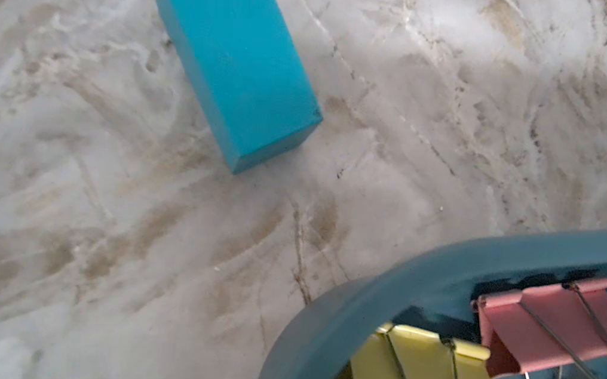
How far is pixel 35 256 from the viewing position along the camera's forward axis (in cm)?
10.9

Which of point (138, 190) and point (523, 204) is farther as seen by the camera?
point (523, 204)

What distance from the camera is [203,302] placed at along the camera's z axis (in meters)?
0.118

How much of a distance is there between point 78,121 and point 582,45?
6.97 inches

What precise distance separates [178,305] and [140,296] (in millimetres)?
11

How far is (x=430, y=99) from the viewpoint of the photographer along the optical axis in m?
0.144

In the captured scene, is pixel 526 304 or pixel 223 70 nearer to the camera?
pixel 223 70

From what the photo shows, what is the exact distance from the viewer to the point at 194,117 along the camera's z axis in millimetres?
125

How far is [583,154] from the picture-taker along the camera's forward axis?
15.7cm

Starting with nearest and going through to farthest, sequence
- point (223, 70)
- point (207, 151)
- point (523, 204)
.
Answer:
point (223, 70) → point (207, 151) → point (523, 204)

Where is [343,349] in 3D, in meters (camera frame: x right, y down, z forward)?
(0.006, 0.024, 0.061)

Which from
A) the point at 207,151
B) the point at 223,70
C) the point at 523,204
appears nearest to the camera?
the point at 223,70

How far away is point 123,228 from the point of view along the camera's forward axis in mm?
116

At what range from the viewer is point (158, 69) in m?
0.124

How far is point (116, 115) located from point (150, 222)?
0.030 metres

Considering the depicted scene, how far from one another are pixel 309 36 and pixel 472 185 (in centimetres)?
7.3

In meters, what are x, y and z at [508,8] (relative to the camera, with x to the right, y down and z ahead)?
(0.073, -0.059, 0.155)

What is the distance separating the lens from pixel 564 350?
120 mm

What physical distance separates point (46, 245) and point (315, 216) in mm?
77

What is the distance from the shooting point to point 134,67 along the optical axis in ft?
0.401

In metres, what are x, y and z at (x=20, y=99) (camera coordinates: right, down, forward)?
(-0.077, -0.022, 0.114)

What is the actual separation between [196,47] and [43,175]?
55 mm

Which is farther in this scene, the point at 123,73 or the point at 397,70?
the point at 397,70
